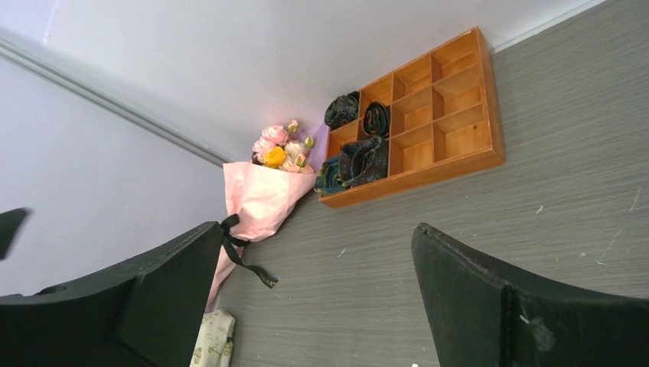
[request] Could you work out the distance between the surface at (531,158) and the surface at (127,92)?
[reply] About 91.8 centimeters.
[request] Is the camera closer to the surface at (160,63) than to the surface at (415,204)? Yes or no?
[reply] No.
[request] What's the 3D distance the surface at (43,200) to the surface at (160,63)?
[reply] About 40.9 centimeters.
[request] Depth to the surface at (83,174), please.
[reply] About 81.0 centimeters.
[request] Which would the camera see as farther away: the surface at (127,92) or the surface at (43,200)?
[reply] The surface at (127,92).
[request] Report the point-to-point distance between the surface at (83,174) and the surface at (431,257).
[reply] About 93.1 centimeters.
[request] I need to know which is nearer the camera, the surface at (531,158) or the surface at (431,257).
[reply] The surface at (431,257).
